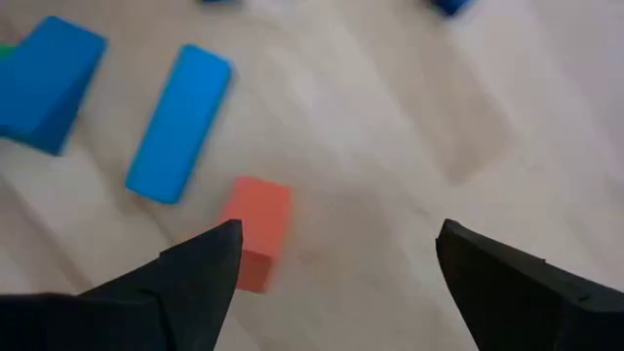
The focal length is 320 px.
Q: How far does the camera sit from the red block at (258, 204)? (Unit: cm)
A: Seen from the camera, the red block at (258, 204) lies at a depth of 14.9 centimeters.
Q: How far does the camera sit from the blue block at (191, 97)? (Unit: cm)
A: Seen from the camera, the blue block at (191, 97) lies at a depth of 15.0 centimeters.
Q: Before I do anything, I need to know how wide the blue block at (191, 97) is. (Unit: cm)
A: The width across the blue block at (191, 97) works out to 2.5 centimeters.
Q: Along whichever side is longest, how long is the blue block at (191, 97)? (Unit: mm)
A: Based on the photo, the length of the blue block at (191, 97) is estimated at 74 millimeters.
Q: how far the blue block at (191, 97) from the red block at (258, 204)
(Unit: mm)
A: The distance separating the blue block at (191, 97) and the red block at (258, 204) is roughly 60 millimeters.
